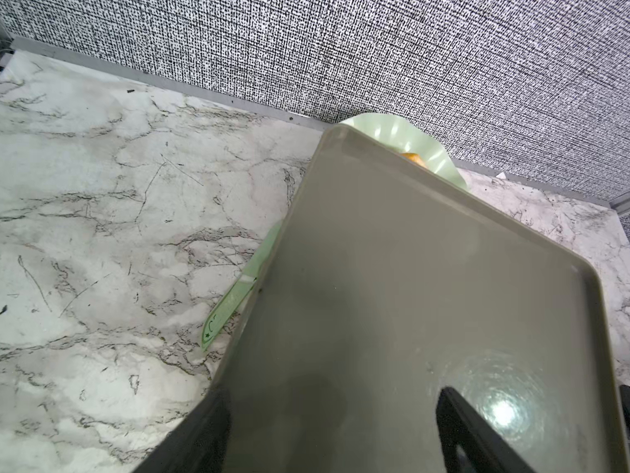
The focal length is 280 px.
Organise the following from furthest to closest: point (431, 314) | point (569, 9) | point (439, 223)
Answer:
point (569, 9)
point (439, 223)
point (431, 314)

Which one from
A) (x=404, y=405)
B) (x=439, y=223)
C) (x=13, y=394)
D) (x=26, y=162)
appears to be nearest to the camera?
(x=404, y=405)

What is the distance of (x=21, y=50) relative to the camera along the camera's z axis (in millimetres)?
334

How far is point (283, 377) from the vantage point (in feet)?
0.33

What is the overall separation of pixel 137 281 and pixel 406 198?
27.0cm

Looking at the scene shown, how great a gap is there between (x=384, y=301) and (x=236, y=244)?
0.23m

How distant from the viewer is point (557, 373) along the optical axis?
140mm

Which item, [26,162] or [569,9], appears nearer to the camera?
[26,162]

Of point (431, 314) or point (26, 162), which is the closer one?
point (431, 314)

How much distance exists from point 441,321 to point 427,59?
38.5 centimetres

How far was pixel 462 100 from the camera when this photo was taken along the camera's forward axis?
1.437 feet

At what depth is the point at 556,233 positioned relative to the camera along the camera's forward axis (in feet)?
1.67

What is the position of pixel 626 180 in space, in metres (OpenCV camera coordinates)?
(0.689, -0.116, 0.585)

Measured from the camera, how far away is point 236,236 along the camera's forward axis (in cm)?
32.8

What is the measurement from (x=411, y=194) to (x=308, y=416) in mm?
115

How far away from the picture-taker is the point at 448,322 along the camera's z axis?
134 mm

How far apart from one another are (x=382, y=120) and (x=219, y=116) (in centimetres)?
22.3

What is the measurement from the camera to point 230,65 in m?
0.39

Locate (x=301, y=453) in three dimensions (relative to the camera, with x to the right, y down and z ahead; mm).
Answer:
(-5, 70, 94)

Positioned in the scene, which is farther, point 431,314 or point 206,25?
point 206,25

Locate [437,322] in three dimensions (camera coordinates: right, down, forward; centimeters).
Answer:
(6.0, 3.9, 13.2)

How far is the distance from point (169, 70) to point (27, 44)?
146mm

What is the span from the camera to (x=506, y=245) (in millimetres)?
161
